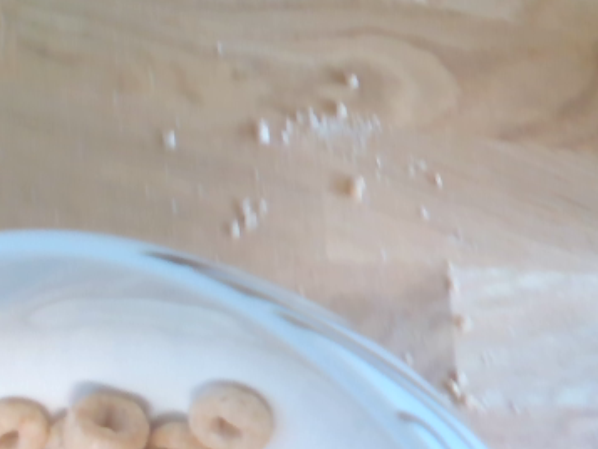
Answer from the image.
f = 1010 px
- the spot at (280, 146) z distance from camera: 33.2 centimeters
- camera range to the spot at (538, 320): 37.0 centimeters
- straight-line distance the spot at (280, 146) to the spot at (91, 223): 7.1 centimeters
- est. distance the spot at (74, 159) to the spot at (52, 56): 3.2 centimeters
- distance from camera to the spot at (242, 193): 32.0 centimeters
- depth of the spot at (52, 56): 30.0 centimeters
